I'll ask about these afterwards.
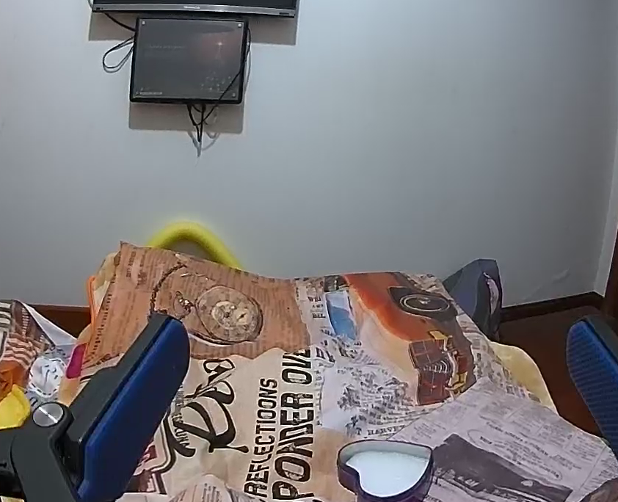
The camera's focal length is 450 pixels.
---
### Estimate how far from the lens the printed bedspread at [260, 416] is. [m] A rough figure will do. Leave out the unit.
0.5

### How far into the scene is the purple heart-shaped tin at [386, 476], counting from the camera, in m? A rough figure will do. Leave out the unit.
0.4

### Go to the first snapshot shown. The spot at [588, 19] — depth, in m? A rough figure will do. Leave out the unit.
1.7

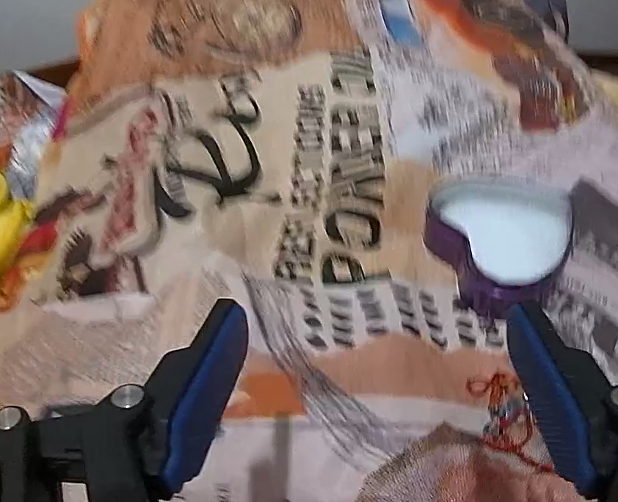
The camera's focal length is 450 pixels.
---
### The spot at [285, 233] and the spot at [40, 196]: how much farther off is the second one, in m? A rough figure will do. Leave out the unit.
0.2

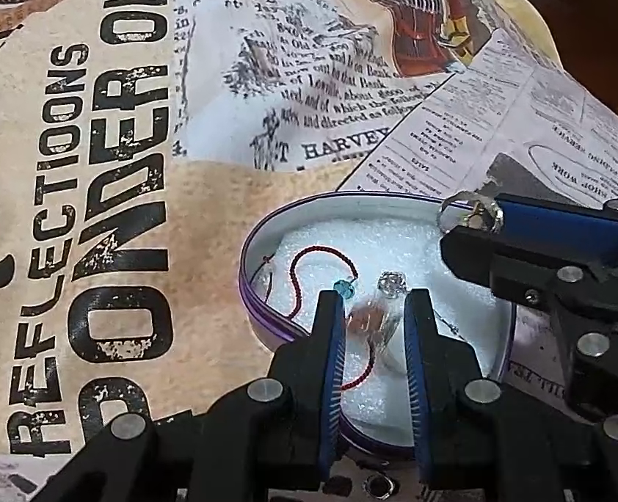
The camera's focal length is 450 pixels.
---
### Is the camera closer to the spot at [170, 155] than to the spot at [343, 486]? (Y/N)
N

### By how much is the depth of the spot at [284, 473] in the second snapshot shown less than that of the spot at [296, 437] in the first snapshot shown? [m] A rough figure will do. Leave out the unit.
0.3

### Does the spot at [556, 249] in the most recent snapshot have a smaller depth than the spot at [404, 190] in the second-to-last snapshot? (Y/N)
Y

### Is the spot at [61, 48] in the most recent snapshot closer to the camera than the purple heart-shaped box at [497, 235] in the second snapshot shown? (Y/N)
Y

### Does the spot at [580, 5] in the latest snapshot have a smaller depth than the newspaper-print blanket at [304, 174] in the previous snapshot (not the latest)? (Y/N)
N

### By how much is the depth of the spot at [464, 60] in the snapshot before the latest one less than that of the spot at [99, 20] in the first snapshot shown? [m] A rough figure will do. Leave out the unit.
0.8

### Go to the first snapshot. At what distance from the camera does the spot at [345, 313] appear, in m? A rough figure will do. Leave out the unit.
1.0

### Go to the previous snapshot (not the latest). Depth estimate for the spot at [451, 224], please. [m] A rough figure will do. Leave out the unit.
0.3

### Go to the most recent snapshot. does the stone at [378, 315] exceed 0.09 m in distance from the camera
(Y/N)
Y

